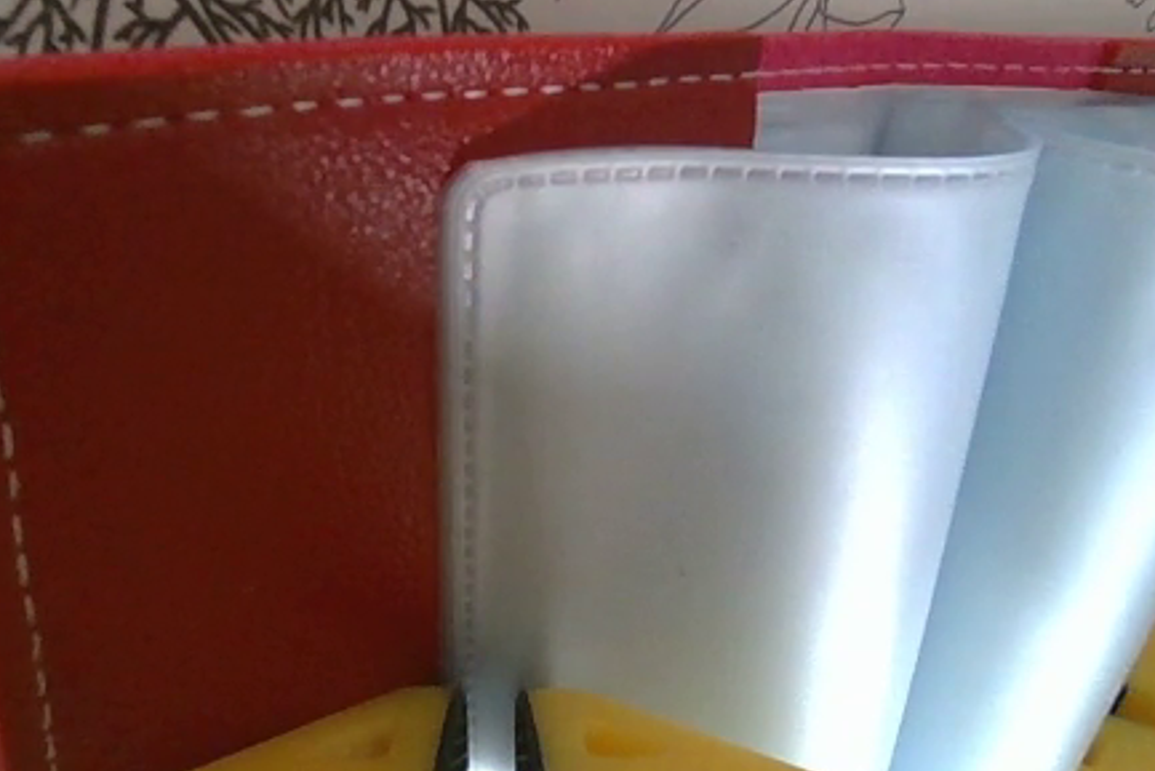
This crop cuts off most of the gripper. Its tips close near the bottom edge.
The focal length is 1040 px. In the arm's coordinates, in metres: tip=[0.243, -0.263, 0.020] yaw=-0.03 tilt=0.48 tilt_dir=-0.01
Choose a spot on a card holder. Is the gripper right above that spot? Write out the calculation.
Card holder: pixel (172, 257)
Where the gripper would land: (493, 734)
Offset right in the image ≈ -0.021 m
Offset up in the image ≈ 0.049 m
Image right, in the arm's axes = (cos(yaw), sin(yaw)) = (cos(-0.03), sin(-0.03)) = (1.000, -0.030)
Image up, in the arm's axes = (-sin(yaw), cos(yaw)) = (0.030, 1.000)
Move = offset right × image right + offset up × image up = -0.021 × (1.000, -0.030) + 0.049 × (0.030, 1.000) = (-0.020, 0.050) m
New position = tip + move = (0.243, -0.263) + (-0.020, 0.050) = (0.223, -0.213) m
Distance to move = √((-0.020)² + 0.050²) = 0.054 m
Lined up (within 0.02 m)? 0.054 ≥ 0.02, so no
